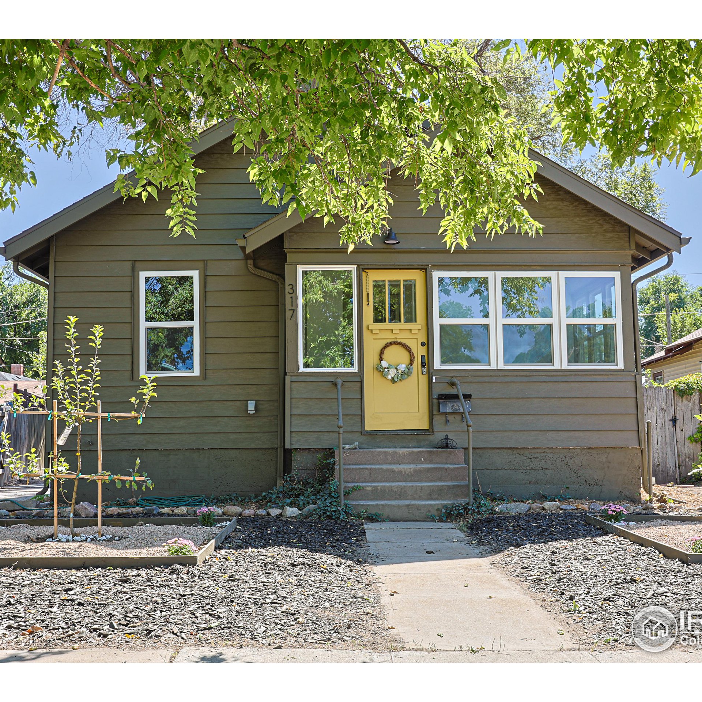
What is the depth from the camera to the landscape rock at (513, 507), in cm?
742.2
